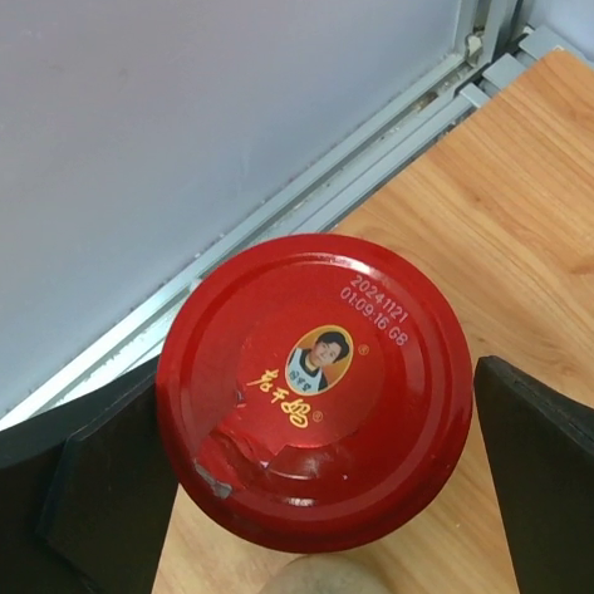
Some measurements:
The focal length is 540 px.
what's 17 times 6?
17 times 6 is 102.

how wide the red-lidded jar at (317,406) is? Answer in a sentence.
It's about 6.7 cm across.

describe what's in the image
A jar with a printed lid, seen from above, sits between two dark gripper fingers, with a pale panel and metal rails behind it.

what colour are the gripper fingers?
The gripper fingers are black.

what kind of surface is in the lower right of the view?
light wood-grain surface

